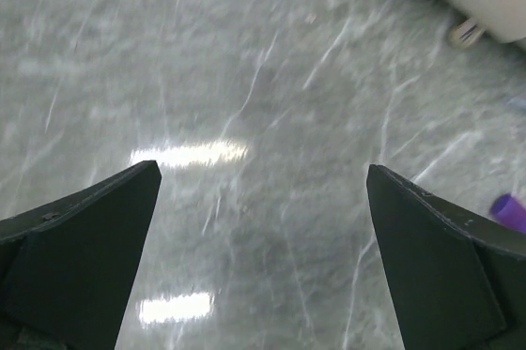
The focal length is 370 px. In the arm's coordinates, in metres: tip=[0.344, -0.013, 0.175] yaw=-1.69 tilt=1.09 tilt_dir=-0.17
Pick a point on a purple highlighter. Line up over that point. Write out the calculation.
Purple highlighter: pixel (510, 214)
Where the gripper would land: (249, 187)
Error right in the image ≈ 0.222 m
Error up in the image ≈ -0.019 m
Image right, in the arm's axes = (cos(yaw), sin(yaw)) = (cos(-1.69), sin(-1.69)) = (-0.119, -0.993)
Image up, in the arm's axes = (-sin(yaw), cos(yaw)) = (0.993, -0.119)
Move = error right × image right + error up × image up = 0.222 × (-0.119, -0.993) + (-0.019) × (0.993, -0.119) = (-0.045, -0.218) m
Goal = tip + move = (0.344, -0.013) + (-0.045, -0.218) = (0.299, -0.231) m
Length of the move = √((-0.045)² + (-0.218)²) = 0.223 m
Lined up to begin with (within 0.02 m)? 0.223 ≥ 0.02, so no
